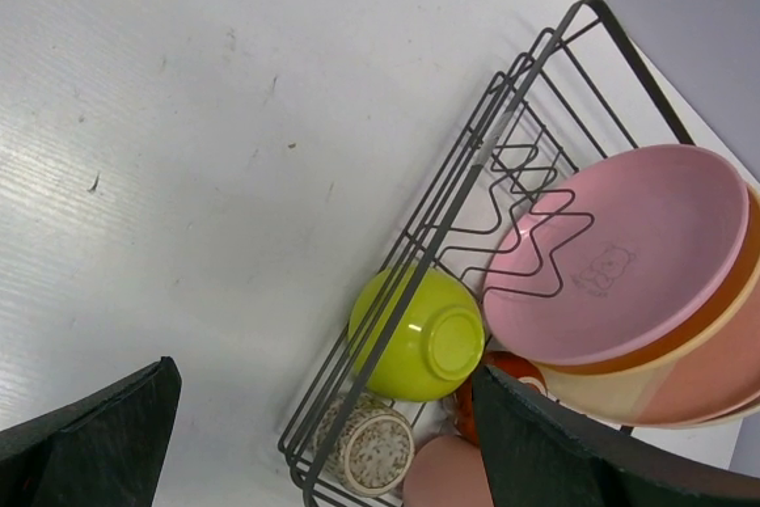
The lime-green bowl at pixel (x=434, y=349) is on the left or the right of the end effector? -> Right.
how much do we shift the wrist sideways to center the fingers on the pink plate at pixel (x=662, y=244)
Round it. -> Right by 24 cm.
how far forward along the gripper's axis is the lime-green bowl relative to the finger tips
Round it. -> 13 cm.
